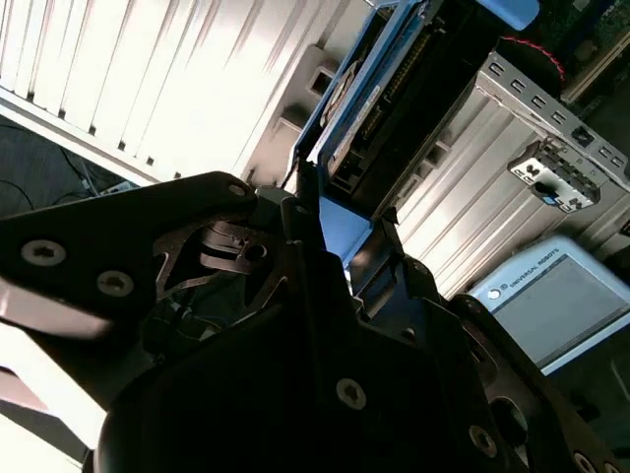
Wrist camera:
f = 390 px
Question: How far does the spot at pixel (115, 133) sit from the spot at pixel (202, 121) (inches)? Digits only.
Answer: 4.6

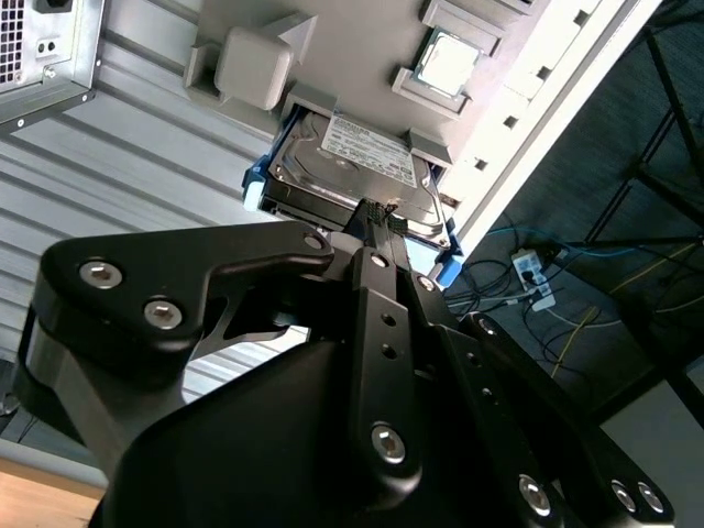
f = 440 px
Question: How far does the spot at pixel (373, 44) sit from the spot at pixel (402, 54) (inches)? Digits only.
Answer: 0.8

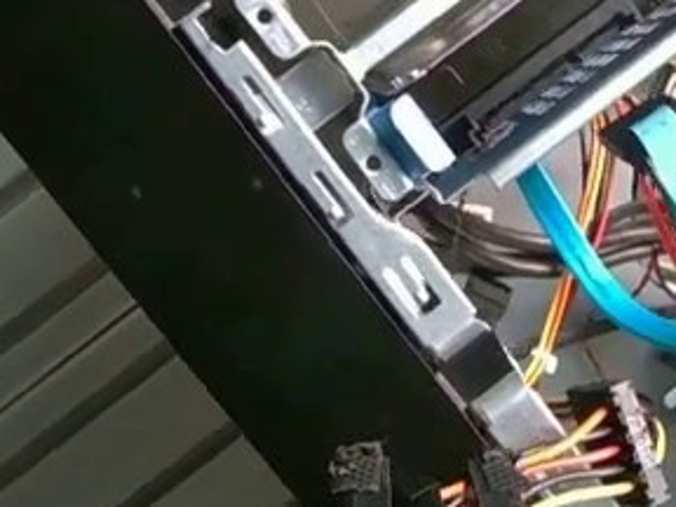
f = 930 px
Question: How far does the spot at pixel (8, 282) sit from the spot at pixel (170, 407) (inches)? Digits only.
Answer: 3.0

